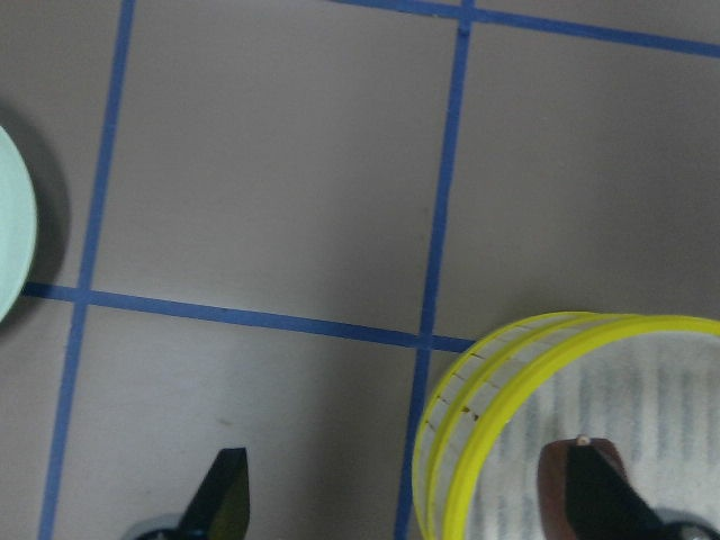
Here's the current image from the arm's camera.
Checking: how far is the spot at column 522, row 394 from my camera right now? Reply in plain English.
It's roughly 24.0 cm from the lens.
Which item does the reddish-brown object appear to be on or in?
The reddish-brown object appears to be on or in the white ribbed item with yellow edging.
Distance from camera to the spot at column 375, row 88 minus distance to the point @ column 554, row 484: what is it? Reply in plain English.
Estimated 12.9 cm.
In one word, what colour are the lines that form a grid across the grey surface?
Blue
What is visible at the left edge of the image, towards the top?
It is part of a pale, smooth object with a curved edge, which resembles a plate or a shallow dish.
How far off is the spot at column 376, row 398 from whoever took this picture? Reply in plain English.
Its depth is about 36.4 cm.
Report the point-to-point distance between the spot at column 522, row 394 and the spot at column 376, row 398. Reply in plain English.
Around 14.4 cm.
